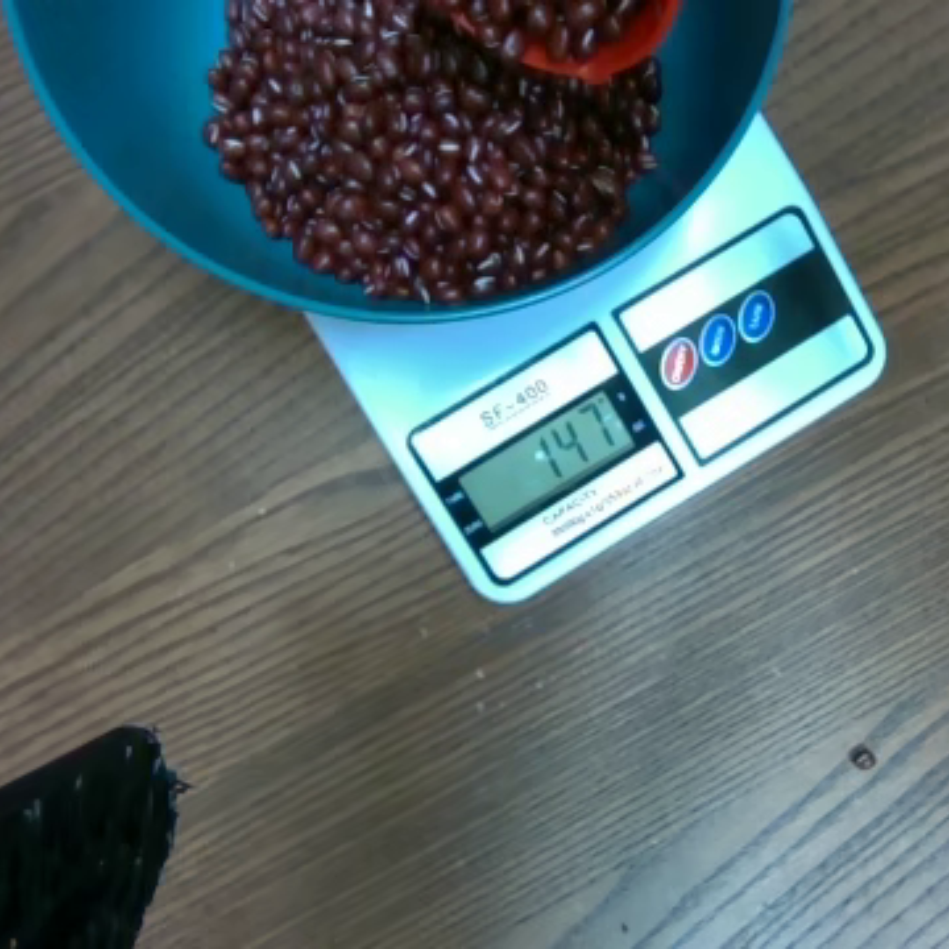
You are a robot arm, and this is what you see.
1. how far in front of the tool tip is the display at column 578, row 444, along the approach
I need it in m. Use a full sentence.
The fingertips would draw level with the display at column 578, row 444 after a forward move of 0.172 m.
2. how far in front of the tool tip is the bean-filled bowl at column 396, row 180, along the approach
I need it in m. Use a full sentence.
The fingertips would draw level with the bean-filled bowl at column 396, row 180 after a forward move of 0.158 m.
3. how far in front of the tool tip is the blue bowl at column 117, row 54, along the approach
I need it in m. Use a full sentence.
The fingertips would draw level with the blue bowl at column 117, row 54 after a forward move of 0.158 m.
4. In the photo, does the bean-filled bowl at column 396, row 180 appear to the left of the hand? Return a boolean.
true
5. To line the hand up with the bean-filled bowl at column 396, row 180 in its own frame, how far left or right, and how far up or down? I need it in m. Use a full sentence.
The in-plane displacement from the gripper axis to the bean-filled bowl at column 396, row 180 amounts to 0.049 m left and 0.044 m up.
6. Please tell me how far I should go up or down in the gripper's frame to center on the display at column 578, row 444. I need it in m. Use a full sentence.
The up/down move of the end effector in its own frame that lines it up with the display at column 578, row 444 is 0.035 m down.
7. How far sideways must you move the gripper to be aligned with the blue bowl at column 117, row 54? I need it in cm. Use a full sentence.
Relative to the jaws, the side-to-side position of the blue bowl at column 117, row 54 is 11.4 cm left.
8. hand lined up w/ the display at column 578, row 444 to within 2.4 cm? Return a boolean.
false
